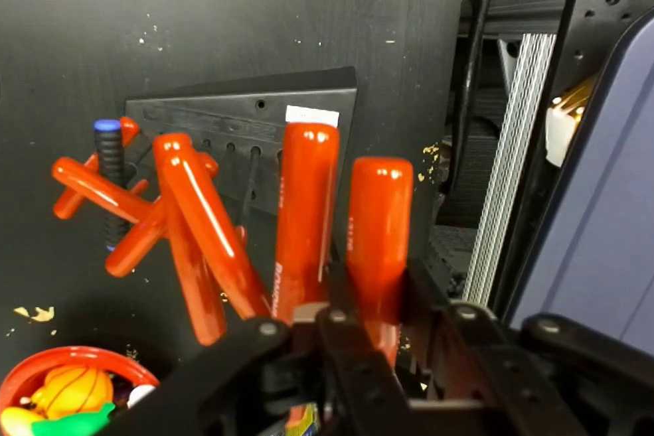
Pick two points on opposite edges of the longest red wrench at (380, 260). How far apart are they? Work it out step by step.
Real size ≈ 2.0 cm
Edges: (346, 258), (406, 263)
Size in the image = √((406 - 346)² + (263 - 258)²) = 60 px
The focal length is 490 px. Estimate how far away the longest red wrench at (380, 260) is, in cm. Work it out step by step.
Depth = focal length × real size / size in the image = 490 × 2.0 / 60 = 16.3 cm
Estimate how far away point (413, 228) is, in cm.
48.0
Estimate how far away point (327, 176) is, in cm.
16.6
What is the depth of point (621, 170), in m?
0.322
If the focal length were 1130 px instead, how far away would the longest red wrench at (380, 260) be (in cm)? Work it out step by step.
Depth = focal length × real size / size in the image = 1130 × 2.0 / 60 = 37.7 cm
